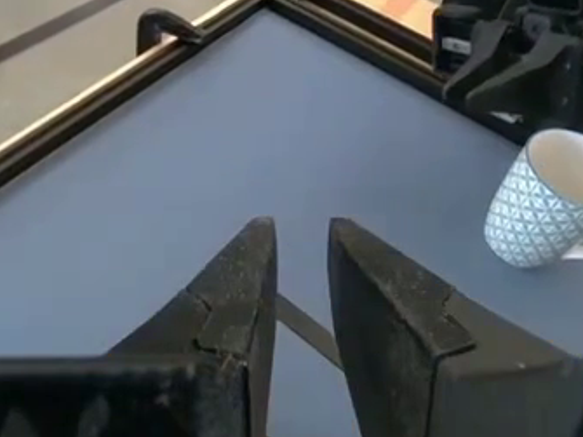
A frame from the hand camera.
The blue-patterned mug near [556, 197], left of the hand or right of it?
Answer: right
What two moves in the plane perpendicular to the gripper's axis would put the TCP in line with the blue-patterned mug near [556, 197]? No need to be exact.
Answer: 22 cm right and 13 cm down
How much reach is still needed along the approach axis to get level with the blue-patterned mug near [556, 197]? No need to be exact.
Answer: roughly 29 cm
